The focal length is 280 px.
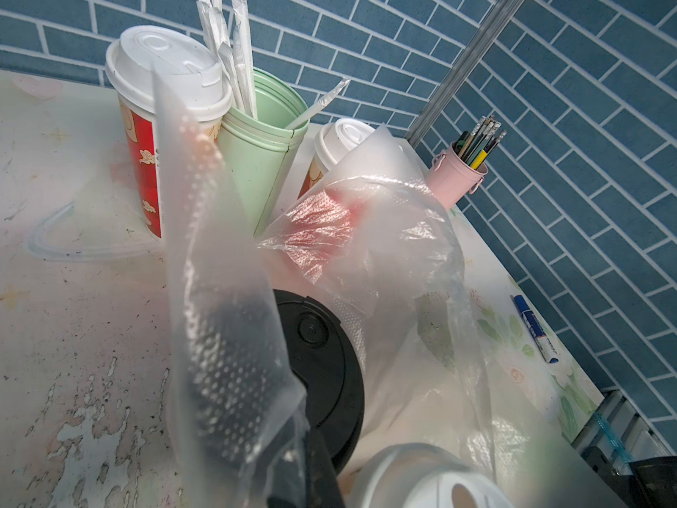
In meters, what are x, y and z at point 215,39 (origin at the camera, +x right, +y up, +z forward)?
(-0.111, 0.177, 0.252)

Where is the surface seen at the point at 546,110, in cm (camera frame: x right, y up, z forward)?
(43.7, 28.3, 68.8)

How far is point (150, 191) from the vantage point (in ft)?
0.868

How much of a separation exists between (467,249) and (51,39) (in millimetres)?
784

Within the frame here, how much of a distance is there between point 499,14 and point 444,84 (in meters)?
0.151

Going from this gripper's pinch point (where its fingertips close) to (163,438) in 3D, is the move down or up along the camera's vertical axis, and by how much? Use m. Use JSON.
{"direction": "down", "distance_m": 0.091}

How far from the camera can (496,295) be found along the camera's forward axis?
2.045 ft

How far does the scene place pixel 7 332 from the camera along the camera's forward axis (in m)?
0.203

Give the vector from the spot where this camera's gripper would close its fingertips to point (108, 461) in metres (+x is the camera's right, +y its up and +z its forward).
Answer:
(-0.167, -0.095, 0.101)

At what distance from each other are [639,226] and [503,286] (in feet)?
0.772

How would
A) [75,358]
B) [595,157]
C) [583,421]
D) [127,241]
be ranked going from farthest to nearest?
[595,157] > [583,421] > [127,241] > [75,358]

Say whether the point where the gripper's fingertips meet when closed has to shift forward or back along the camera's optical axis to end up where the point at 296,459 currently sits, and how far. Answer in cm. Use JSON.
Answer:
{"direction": "back", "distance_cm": 1.7}

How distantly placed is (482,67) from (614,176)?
1.215 feet

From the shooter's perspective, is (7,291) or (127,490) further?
(7,291)

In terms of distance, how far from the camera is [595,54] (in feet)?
2.065

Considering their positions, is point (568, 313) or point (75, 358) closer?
point (75, 358)

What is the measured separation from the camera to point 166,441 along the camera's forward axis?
0.714ft

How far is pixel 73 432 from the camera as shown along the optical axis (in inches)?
7.50

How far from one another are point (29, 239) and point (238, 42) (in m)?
0.268

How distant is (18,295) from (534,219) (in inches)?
35.15

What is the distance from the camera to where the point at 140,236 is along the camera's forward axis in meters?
0.308

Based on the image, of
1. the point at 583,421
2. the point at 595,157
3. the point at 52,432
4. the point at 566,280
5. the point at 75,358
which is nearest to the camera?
the point at 52,432

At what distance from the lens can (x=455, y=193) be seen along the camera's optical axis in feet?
2.136

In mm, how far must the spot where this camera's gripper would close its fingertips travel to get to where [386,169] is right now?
201

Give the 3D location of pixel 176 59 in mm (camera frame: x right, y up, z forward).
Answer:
(-124, 138, 211)

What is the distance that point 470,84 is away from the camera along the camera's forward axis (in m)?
0.797

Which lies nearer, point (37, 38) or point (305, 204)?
point (305, 204)
